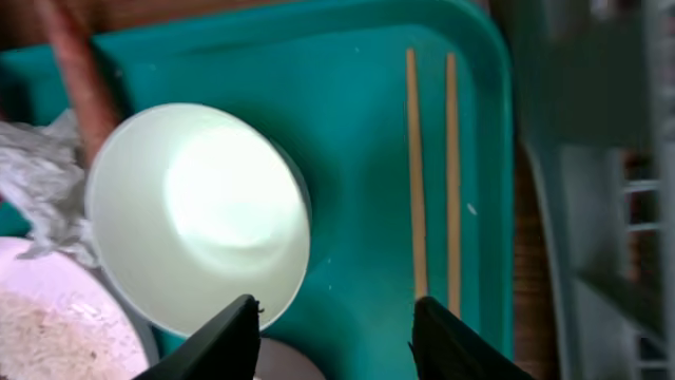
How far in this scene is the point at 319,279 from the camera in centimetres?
21.1

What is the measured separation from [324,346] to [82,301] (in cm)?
17.8

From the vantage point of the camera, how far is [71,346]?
25.7 cm

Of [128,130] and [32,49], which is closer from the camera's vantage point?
[128,130]

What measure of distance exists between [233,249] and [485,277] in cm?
14.9

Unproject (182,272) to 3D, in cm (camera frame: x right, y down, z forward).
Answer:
(-9.1, 5.1, 20.5)

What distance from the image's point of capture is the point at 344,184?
0.642 feet

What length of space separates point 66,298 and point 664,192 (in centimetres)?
33.1

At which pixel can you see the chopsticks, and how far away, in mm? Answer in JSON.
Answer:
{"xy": [416, 181], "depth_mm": 186}

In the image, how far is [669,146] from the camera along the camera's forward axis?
0.254 ft

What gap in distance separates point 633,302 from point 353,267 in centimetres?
12.8

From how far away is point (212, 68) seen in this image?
19.7cm

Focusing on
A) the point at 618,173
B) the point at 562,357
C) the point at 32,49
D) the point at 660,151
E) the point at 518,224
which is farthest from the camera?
the point at 32,49

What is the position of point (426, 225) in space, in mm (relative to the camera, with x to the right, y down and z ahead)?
(51, 20, 190)

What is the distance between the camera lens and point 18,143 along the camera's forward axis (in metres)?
0.189

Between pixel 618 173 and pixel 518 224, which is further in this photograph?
pixel 518 224

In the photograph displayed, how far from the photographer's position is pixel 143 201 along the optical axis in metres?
0.189

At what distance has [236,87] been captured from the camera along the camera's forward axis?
197 mm
